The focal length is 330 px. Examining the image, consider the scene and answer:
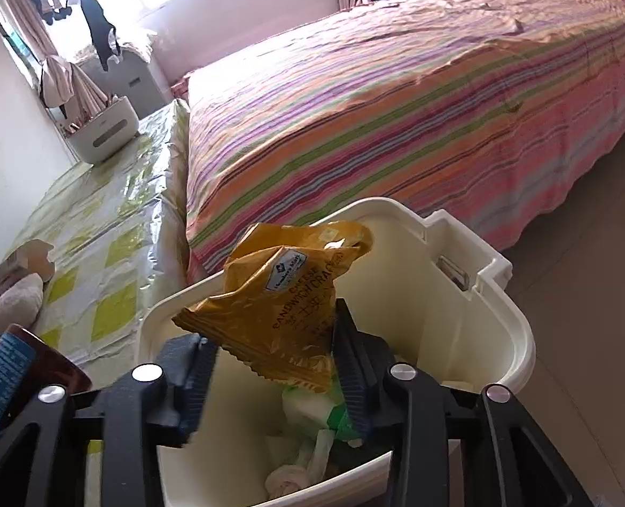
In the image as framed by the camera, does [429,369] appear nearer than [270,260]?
No

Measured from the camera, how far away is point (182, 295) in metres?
0.224

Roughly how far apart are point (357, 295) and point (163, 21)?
2.783 meters

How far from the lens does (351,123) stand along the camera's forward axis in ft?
1.230

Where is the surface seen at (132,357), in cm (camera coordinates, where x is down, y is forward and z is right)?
(7.9, 20.6, -12.9)

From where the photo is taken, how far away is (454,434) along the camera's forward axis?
70mm

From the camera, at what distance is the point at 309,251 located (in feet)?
0.312

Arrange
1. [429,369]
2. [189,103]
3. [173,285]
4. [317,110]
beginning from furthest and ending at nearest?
[189,103]
[317,110]
[173,285]
[429,369]

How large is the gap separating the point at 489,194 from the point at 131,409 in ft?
1.822

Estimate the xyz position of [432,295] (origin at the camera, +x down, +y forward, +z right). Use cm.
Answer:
(3.1, 22.1, 8.6)

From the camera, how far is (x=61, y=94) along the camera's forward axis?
4.057ft

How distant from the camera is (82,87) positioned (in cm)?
134.8

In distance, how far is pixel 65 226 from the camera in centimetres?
49.1

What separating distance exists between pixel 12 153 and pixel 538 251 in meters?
1.827

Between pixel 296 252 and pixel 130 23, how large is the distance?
288.3 centimetres

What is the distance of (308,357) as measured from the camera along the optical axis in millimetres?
103

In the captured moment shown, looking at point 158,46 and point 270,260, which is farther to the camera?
point 158,46

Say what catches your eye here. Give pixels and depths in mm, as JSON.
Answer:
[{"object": "yellow cracker wrapper", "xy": [282, 302], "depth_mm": 94}, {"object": "open cream bin", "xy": [506, 351], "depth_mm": 143}]
